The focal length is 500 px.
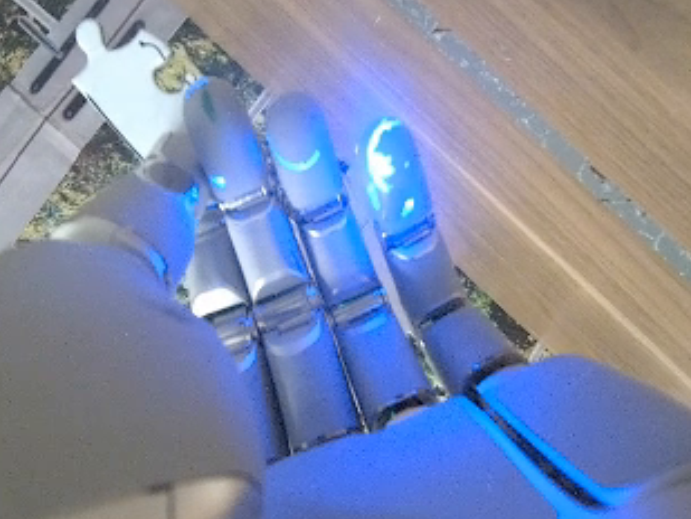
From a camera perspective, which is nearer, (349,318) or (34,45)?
(349,318)

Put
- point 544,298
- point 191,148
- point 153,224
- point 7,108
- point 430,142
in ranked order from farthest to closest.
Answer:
1. point 7,108
2. point 544,298
3. point 430,142
4. point 191,148
5. point 153,224

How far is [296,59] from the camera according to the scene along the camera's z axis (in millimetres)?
436

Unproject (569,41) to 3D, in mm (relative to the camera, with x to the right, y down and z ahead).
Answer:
(96, -85, 233)

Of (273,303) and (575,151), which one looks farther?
(575,151)

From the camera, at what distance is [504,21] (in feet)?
0.820

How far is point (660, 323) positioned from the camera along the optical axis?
35.2cm

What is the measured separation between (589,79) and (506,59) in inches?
1.71

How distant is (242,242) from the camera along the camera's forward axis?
11.7 cm

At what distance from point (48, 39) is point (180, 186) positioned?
539 millimetres

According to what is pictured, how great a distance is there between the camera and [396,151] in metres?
0.111

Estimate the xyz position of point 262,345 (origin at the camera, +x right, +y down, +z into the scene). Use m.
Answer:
(-0.020, 0.019, 0.119)

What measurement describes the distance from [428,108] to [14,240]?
42.5 cm

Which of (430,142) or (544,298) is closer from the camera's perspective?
(430,142)

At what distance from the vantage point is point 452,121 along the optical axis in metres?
0.343

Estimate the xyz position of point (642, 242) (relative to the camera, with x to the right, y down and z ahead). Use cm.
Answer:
(16.9, -0.7, 30.1)

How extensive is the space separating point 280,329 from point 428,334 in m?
0.035

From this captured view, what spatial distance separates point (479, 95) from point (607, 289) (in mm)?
165

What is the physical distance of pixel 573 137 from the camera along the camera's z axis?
276 millimetres

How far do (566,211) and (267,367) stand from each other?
0.267 metres

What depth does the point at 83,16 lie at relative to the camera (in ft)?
1.742

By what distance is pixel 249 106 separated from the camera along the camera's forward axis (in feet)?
1.781

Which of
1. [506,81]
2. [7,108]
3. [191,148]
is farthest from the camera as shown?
[7,108]
